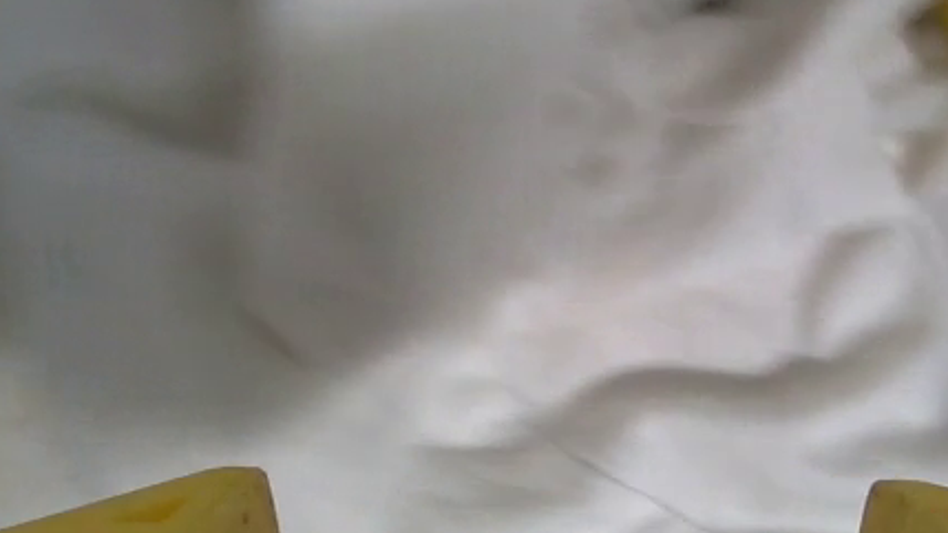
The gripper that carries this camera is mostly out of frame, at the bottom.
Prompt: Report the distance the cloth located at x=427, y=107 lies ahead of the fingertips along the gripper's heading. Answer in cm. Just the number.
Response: 11.9

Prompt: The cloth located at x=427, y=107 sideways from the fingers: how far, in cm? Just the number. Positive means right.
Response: -3.3

